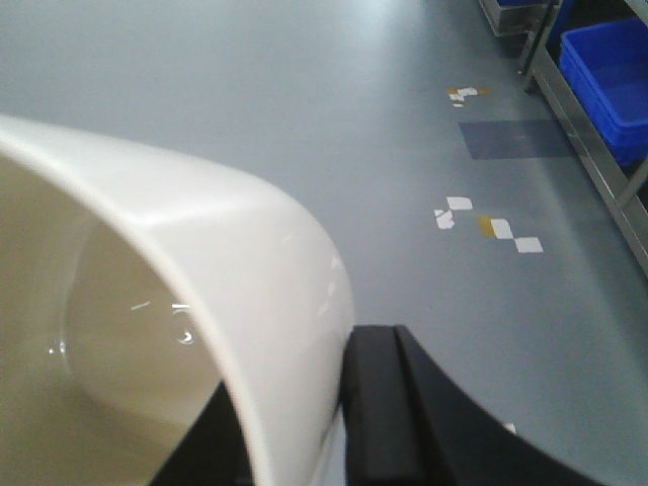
From the point at (626, 452), how far is the point at (12, 325) in centimeters?
Answer:
122.0cm
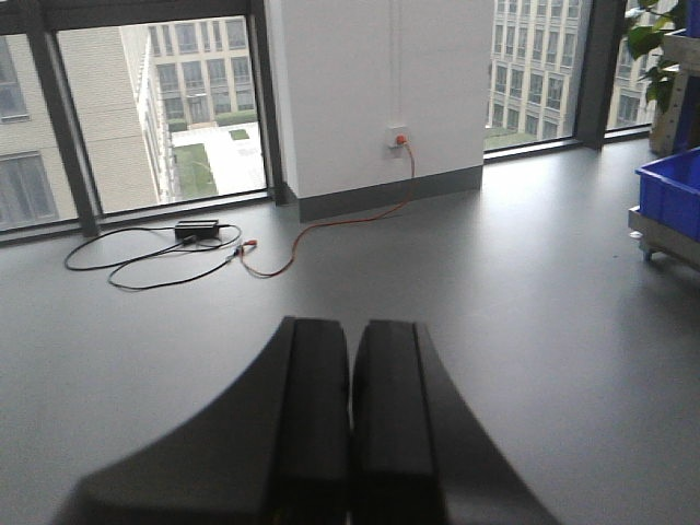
From the point at (290, 253), how far is the point at (275, 21) in centimeters?
Answer:
86.1cm
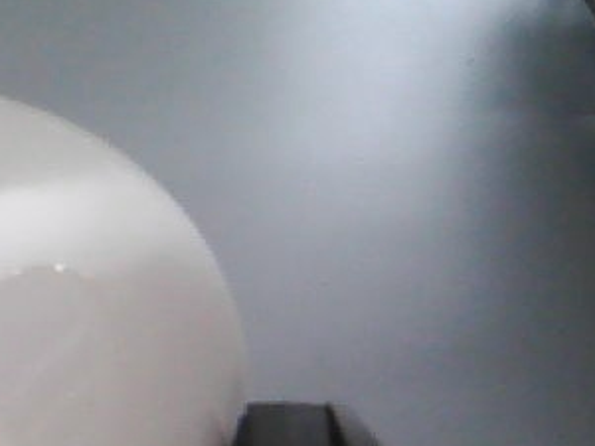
From the point at (287, 344), how far is the point at (562, 93) in centimeters?
Answer:
62.0cm
